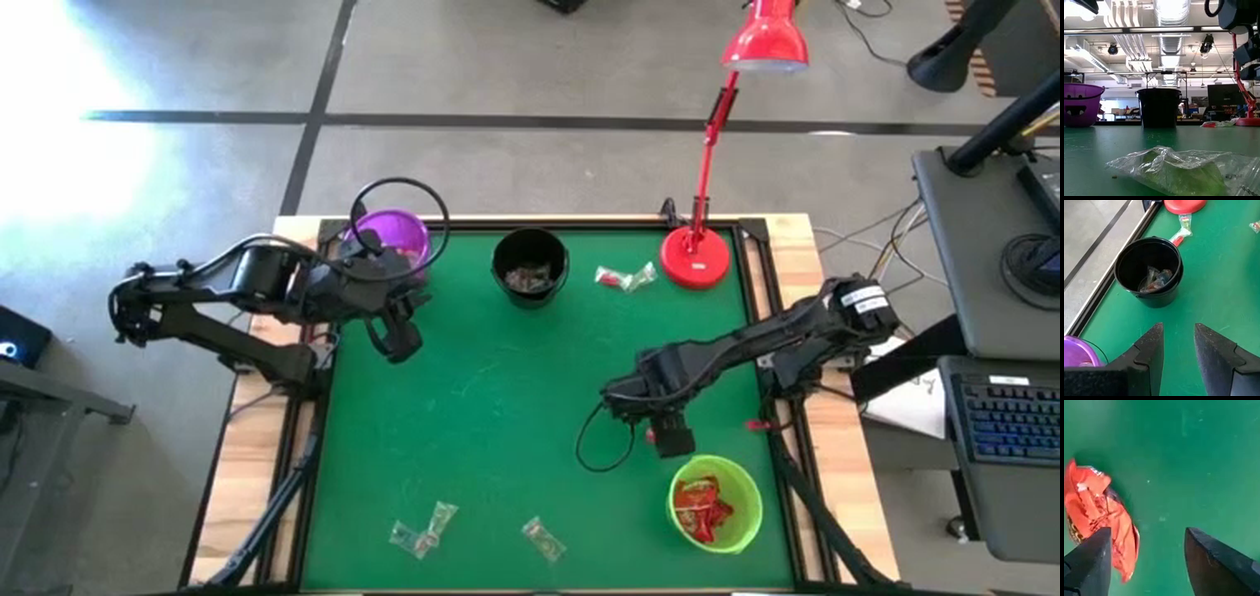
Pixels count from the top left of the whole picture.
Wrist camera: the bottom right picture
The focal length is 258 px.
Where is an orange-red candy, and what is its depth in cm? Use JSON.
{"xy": [1096, 514], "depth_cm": 13.1}
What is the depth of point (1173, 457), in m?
0.138
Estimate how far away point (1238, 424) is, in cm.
13.0
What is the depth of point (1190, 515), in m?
0.151
